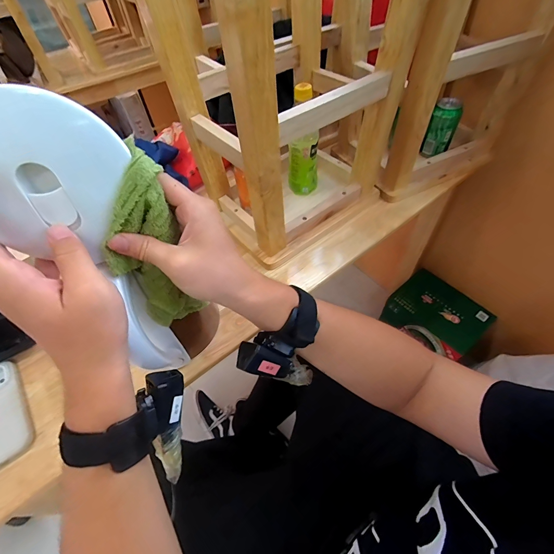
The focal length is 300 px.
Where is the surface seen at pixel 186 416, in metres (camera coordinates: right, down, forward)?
(-0.310, 0.477, 1.023)

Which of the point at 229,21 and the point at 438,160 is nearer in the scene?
the point at 229,21

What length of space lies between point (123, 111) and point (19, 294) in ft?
7.606

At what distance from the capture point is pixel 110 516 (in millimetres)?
215

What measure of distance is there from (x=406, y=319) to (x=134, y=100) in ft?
6.875

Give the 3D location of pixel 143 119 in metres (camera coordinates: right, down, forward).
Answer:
(-0.905, -1.071, 2.031)

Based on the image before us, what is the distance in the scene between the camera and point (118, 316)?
22.8 cm

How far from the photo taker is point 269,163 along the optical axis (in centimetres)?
40.9

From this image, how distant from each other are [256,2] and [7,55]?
4.263ft

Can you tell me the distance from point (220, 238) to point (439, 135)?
0.652m

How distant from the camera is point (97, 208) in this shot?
236 mm

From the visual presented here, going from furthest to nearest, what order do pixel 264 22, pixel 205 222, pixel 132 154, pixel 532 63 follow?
1. pixel 532 63
2. pixel 264 22
3. pixel 205 222
4. pixel 132 154

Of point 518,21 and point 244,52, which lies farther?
point 518,21

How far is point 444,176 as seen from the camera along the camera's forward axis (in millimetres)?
684

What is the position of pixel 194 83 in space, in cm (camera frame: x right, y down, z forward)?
(-12.9, -30.2, 46.5)

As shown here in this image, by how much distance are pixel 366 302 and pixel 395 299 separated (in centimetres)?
33.9

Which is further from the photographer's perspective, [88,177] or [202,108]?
[202,108]

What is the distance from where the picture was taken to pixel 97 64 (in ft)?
3.967

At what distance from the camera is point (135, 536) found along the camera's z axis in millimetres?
224

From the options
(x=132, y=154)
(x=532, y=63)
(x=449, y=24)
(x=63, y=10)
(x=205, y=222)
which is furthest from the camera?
(x=63, y=10)

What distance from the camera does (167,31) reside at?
413 millimetres

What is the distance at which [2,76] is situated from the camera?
103.0 cm

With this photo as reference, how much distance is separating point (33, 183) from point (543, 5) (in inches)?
33.97
